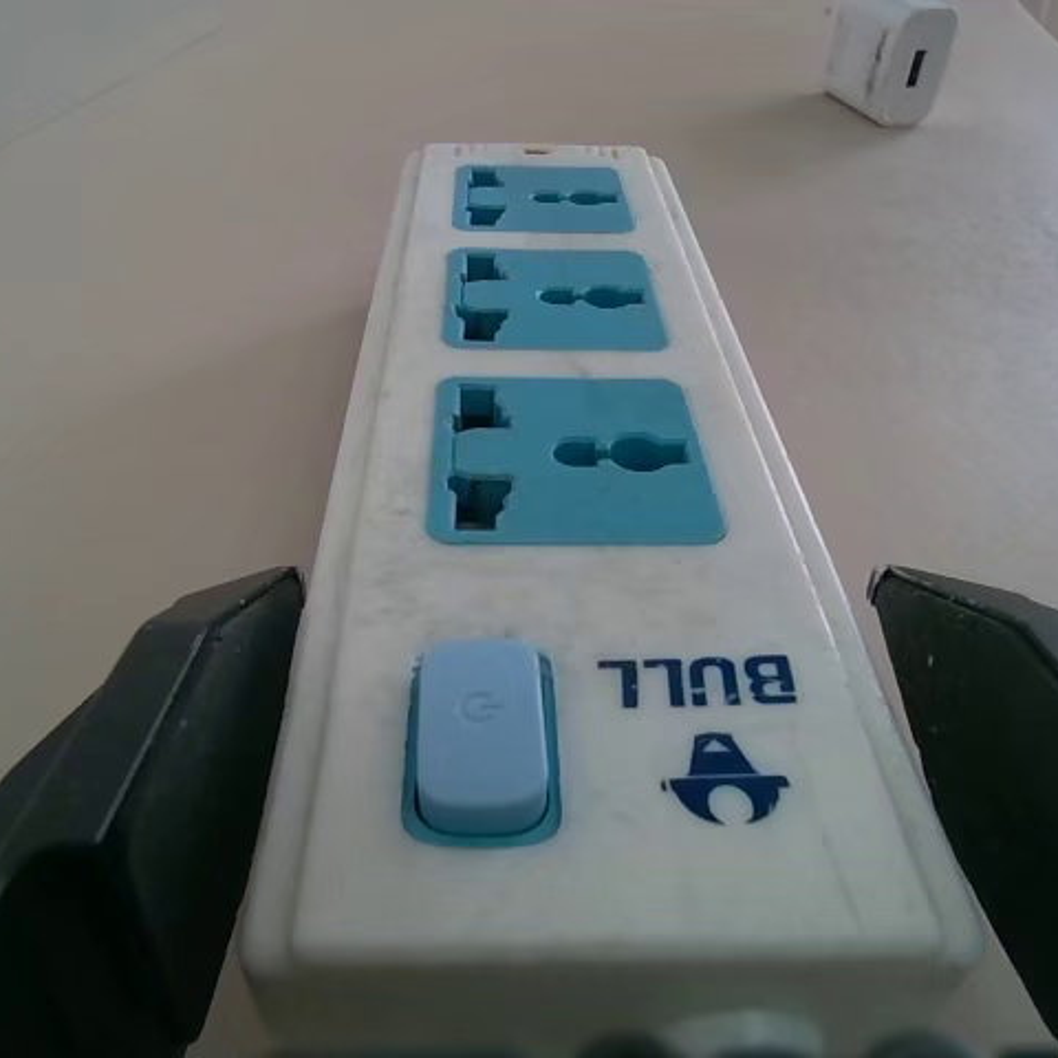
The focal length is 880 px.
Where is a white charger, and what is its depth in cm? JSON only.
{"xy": [889, 56], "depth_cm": 24.2}
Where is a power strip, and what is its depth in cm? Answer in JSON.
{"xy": [596, 787], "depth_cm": 7.0}
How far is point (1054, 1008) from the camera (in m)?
0.07
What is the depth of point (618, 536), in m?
0.09
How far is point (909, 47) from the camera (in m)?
0.24
